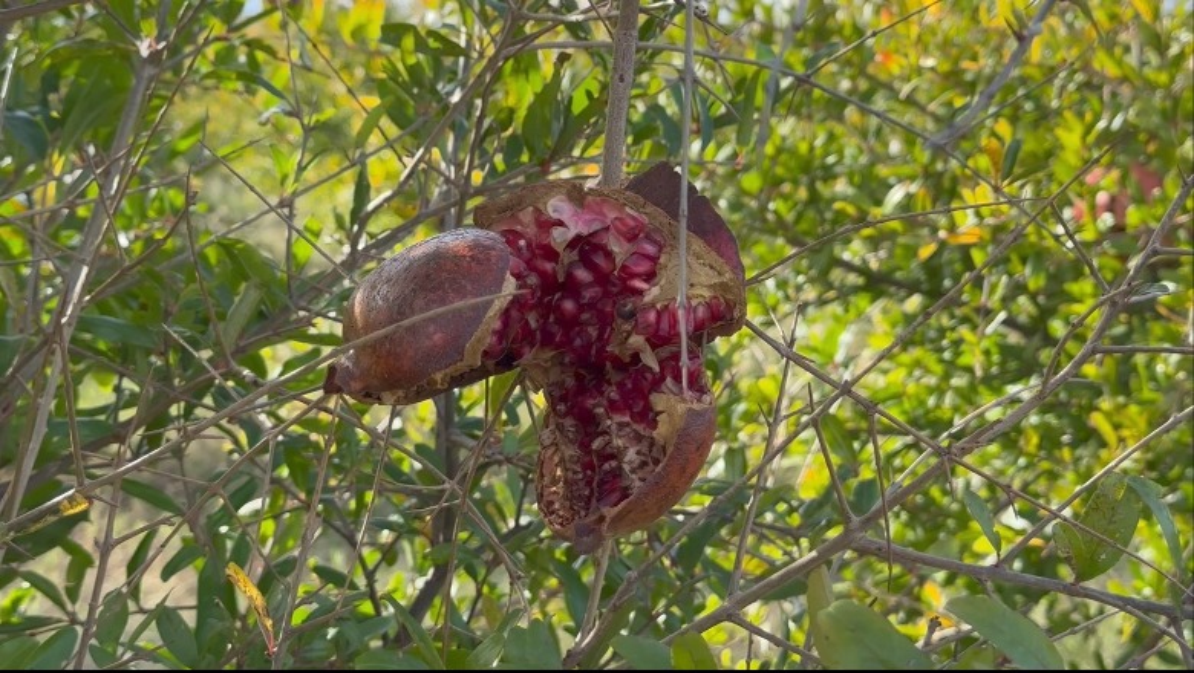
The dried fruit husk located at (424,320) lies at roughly 58.4 cm from the camera.
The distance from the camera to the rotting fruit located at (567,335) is 63.0 cm.
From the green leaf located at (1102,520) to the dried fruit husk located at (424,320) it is 21.4 cm.
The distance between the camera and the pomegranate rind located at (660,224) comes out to 63.4 cm.
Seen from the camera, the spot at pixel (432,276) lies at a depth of 58.9 cm.
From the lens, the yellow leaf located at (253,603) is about 67.2 cm away.
